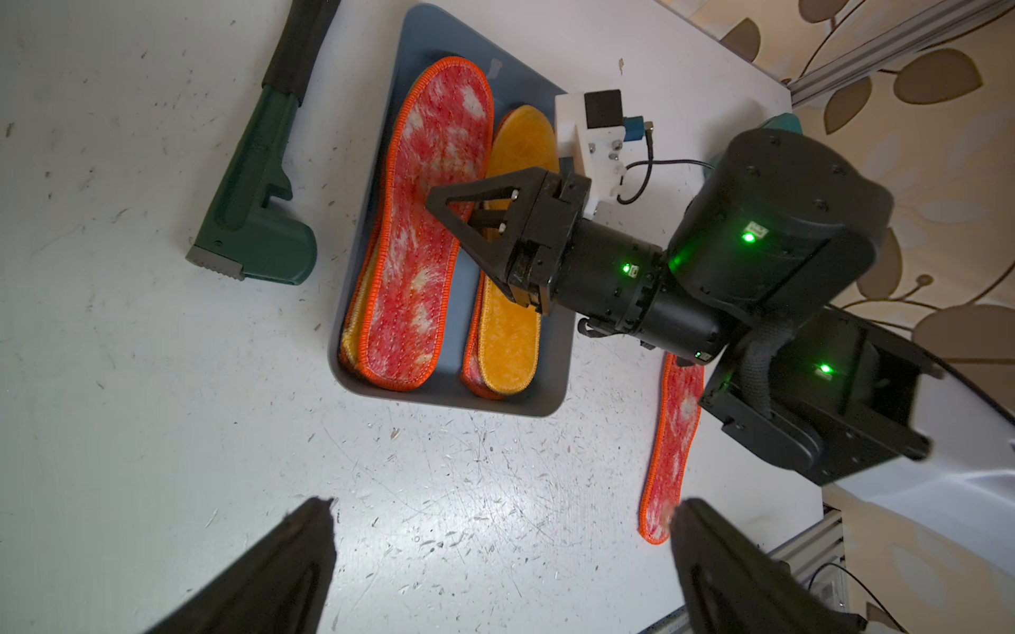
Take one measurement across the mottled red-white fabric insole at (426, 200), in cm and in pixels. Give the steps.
Actual size ≈ 24.4 cm
Edge pixels: (380, 385), (462, 58)
Size in the image = √((462 - 380)² + (385 - 58)²) = 337 px
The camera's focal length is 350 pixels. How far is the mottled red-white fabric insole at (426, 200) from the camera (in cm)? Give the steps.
Depth = focal length × actual size / size in the image = 350 × 24.4 / 337 = 25.3 cm
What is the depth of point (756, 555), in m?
0.07
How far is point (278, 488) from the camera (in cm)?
23.0
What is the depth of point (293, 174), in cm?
24.7
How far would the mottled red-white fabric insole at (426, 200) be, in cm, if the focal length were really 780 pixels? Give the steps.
Depth = focal length × actual size / size in the image = 780 × 24.4 / 337 = 56.5 cm
